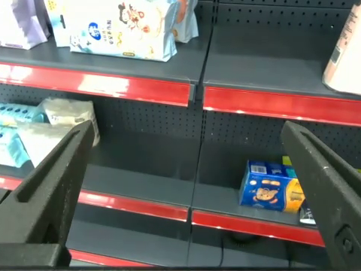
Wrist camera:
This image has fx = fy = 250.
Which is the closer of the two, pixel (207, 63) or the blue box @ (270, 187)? Going with pixel (207, 63).
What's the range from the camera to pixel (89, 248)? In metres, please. The depth is 1.004 metres.
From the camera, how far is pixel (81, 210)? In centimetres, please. Somewhere near 113.8 centimetres.
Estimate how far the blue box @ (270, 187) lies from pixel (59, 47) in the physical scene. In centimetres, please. The distance is about 61.4 centimetres.
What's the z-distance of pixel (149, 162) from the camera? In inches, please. Roughly 32.9 inches.
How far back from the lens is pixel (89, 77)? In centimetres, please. Its depth is about 44.8 centimetres.
